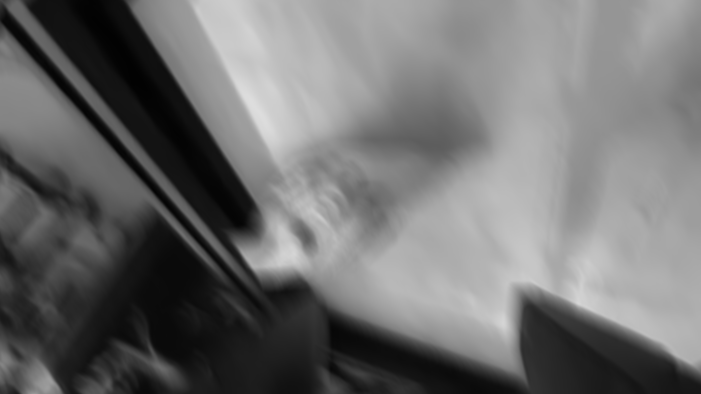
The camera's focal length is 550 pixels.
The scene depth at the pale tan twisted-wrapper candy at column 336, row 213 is 0.110 metres.
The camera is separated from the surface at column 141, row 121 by 0.135 metres.
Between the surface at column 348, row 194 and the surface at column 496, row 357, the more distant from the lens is the surface at column 496, row 357.
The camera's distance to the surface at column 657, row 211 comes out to 0.099 metres.
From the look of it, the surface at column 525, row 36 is 0.080 metres from the camera.
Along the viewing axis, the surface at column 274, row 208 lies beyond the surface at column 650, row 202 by 0.042 metres.
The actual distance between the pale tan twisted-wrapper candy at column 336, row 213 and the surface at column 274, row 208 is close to 0.034 metres.
